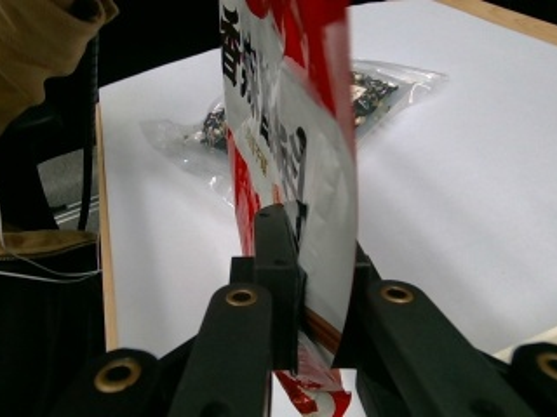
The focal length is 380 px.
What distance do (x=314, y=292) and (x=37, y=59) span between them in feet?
1.28

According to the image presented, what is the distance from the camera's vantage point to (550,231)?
0.26m

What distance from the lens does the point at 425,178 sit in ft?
1.04

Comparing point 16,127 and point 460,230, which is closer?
point 460,230

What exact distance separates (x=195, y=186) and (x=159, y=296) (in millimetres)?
115

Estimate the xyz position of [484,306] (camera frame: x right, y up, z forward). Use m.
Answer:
(0.125, -0.060, 0.235)

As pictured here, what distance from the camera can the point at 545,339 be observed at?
0.21 m

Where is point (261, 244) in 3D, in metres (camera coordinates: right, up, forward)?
(-0.004, -0.008, 0.087)

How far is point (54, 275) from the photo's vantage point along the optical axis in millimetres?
342

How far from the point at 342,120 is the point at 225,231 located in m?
0.26

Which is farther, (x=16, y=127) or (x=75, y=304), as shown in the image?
(x=16, y=127)

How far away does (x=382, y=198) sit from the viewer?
0.31 meters

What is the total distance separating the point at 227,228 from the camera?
1.017ft

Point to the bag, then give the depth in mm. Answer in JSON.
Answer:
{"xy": [289, 131], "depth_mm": 81}

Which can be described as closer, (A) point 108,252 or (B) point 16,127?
(A) point 108,252

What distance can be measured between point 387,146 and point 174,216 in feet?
0.66

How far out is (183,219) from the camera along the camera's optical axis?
32.7 centimetres

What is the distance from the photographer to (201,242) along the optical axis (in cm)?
30.5
